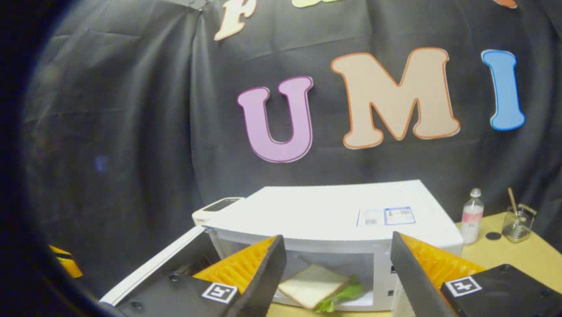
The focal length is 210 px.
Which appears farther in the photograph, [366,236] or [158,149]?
[158,149]

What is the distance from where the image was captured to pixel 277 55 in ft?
2.020

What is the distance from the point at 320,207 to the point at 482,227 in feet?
1.820

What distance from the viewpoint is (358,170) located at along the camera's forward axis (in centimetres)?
57.8

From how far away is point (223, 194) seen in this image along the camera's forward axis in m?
0.838

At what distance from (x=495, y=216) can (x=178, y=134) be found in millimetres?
1293

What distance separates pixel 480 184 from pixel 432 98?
0.355 metres

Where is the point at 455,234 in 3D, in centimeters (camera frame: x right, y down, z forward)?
(20.7, 11.5, 17.1)

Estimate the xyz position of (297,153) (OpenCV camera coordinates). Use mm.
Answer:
(53, -17, 653)

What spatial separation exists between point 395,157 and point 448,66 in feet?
1.174

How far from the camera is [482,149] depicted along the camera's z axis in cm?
38.5

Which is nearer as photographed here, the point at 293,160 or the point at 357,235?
the point at 357,235

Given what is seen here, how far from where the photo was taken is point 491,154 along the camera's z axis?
1.216ft

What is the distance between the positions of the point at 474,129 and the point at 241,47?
2.820 ft

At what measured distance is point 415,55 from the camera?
427 millimetres

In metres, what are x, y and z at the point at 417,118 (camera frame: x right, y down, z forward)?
(0.371, -0.126, 0.466)

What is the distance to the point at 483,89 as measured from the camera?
0.344 meters

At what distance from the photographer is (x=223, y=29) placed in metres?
0.707

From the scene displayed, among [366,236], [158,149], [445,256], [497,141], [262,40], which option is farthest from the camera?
[158,149]

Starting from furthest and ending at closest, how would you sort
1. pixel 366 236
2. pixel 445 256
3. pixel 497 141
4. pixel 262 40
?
pixel 262 40, pixel 497 141, pixel 366 236, pixel 445 256

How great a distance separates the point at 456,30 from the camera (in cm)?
33.5

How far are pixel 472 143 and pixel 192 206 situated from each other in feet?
3.637

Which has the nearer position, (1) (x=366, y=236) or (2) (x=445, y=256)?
(2) (x=445, y=256)
